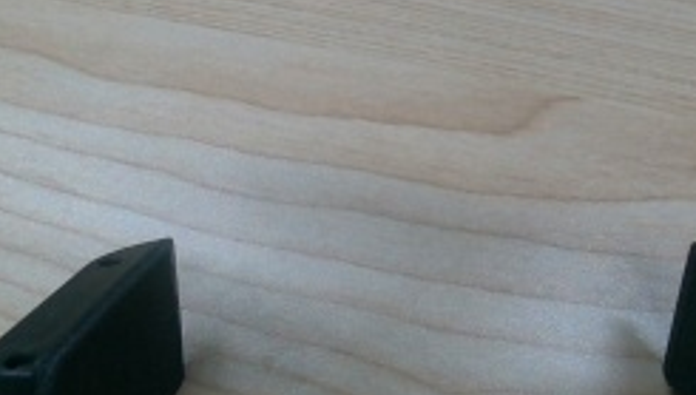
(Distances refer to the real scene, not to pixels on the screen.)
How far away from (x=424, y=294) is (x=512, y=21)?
72 millimetres

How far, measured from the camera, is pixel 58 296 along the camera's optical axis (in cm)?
7.5

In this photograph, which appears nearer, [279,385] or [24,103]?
[279,385]

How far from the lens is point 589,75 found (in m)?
0.14

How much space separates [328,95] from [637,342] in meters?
0.08

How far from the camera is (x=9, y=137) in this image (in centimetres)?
13.6

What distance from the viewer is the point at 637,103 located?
0.447 feet

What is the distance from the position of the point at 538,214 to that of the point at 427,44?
0.05m

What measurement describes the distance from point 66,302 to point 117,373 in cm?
1.0

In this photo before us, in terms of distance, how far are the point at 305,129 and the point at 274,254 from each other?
30 millimetres

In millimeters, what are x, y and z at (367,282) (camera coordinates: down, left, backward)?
(17, -4, -119)

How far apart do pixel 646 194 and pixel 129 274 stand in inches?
3.99

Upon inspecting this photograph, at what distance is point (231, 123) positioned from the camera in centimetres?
13.6

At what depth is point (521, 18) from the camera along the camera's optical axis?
149 millimetres

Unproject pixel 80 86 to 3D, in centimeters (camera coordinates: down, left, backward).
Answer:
(-2.5, 6.0, -14.2)

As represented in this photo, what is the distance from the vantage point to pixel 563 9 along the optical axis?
0.15m

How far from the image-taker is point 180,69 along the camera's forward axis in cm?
14.3

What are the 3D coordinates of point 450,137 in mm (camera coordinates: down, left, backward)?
(-13, -22, -133)

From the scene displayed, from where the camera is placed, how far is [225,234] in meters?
0.12

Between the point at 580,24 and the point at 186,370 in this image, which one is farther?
the point at 580,24

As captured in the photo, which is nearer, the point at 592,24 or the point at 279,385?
the point at 279,385
